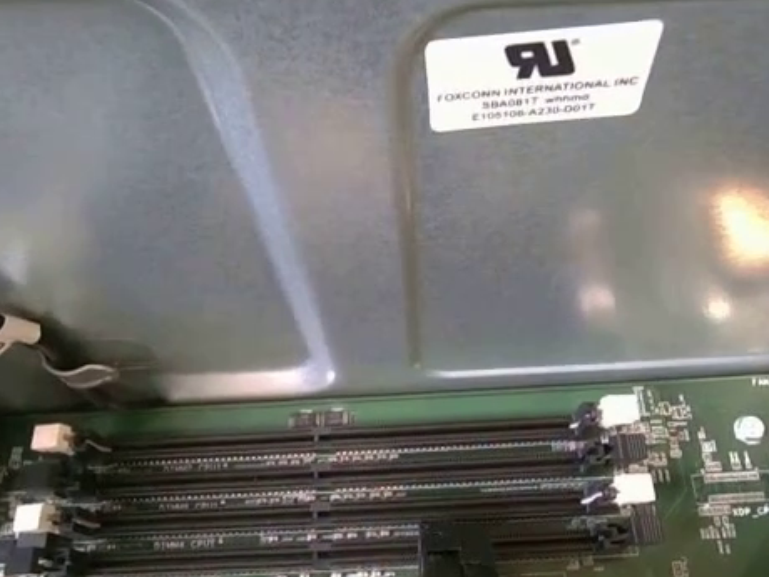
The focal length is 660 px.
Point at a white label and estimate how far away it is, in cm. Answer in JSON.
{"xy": [555, 74], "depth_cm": 8.8}
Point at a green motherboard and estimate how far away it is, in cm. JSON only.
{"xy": [719, 554], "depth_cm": 16.7}
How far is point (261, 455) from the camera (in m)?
0.181
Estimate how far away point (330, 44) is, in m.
0.082
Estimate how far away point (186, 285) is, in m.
0.140
